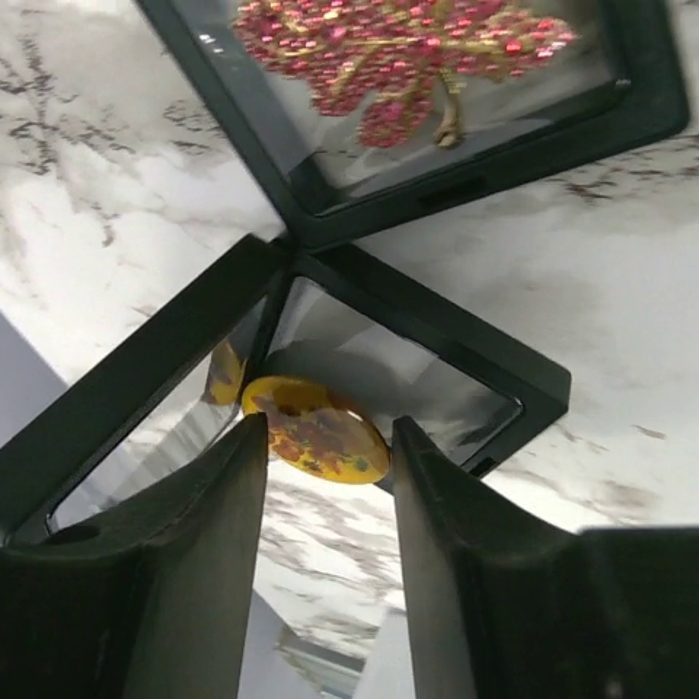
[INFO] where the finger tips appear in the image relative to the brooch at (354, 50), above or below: below
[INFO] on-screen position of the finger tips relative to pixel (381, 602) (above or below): above
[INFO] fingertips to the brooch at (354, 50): 0.093 meters
